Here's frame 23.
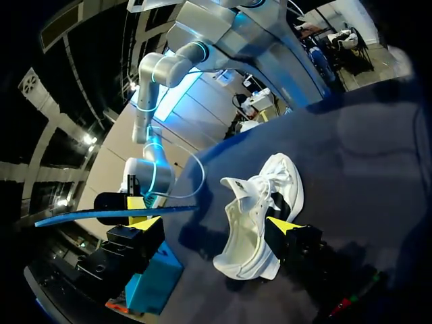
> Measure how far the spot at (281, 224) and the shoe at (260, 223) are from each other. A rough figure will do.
13 centimetres
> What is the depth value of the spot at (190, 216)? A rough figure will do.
61 centimetres
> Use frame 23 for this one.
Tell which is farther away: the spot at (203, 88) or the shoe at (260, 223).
the spot at (203, 88)
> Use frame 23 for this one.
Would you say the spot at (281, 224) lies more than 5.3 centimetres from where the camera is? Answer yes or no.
yes
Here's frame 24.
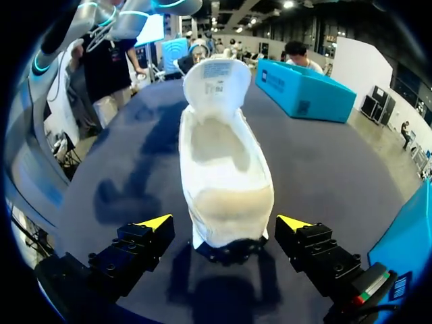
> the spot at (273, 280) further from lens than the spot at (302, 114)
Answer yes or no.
no
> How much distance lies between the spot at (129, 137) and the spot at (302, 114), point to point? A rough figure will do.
51 centimetres
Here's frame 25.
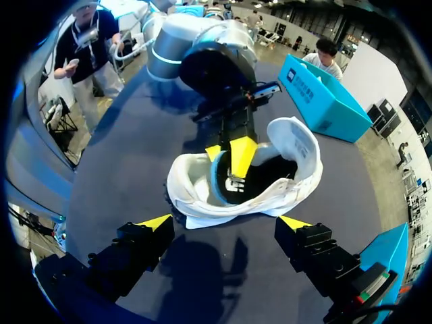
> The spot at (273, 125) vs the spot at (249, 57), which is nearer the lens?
the spot at (273, 125)
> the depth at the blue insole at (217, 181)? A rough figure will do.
14 centimetres
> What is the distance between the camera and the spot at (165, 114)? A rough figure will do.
32 centimetres
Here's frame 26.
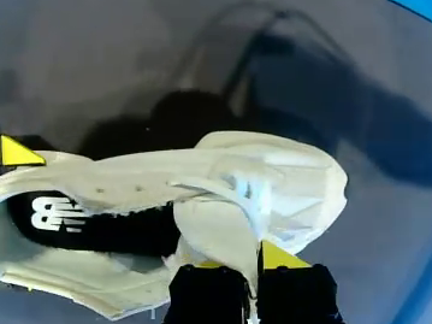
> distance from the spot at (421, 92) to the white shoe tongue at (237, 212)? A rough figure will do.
32 centimetres
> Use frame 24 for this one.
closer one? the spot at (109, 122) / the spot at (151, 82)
the spot at (109, 122)
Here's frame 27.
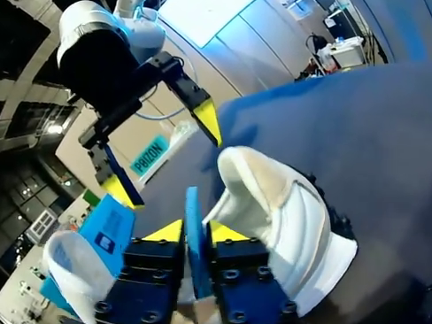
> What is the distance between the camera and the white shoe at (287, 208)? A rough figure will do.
8 centimetres
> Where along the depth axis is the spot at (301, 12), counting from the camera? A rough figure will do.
183 centimetres
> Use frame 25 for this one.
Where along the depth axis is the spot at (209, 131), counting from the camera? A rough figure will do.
31 centimetres
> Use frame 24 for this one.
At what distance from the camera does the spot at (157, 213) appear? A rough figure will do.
18 centimetres
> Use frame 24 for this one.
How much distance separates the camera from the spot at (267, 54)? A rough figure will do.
500 centimetres
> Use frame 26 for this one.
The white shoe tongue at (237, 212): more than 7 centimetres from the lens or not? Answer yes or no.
yes
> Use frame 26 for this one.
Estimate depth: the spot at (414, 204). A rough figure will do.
26 centimetres
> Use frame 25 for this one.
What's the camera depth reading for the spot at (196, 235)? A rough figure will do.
20 centimetres
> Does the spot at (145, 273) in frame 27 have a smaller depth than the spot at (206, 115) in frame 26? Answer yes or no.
yes
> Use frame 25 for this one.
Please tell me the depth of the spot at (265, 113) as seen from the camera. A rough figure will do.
38 centimetres
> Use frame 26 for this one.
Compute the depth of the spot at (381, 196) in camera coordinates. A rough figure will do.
25 centimetres
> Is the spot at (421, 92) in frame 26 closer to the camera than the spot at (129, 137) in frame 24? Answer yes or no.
yes
